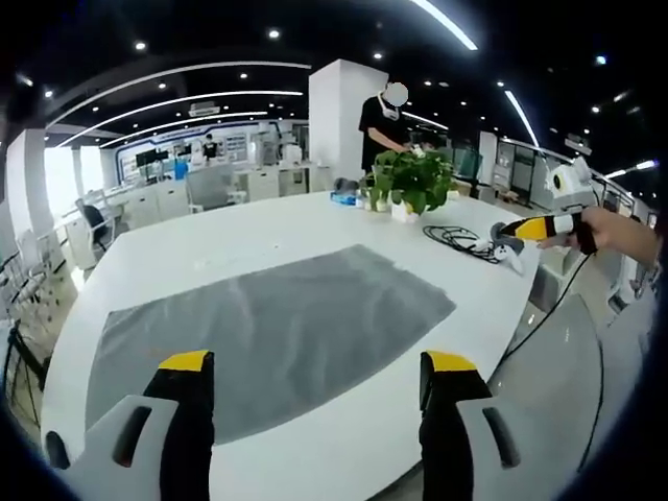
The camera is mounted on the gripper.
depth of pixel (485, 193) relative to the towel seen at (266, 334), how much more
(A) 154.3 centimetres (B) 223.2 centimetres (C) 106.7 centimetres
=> B
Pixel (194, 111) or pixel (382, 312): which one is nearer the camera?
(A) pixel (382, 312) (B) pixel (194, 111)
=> A
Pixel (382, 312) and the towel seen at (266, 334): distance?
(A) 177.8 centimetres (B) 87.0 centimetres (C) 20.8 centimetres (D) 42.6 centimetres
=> C
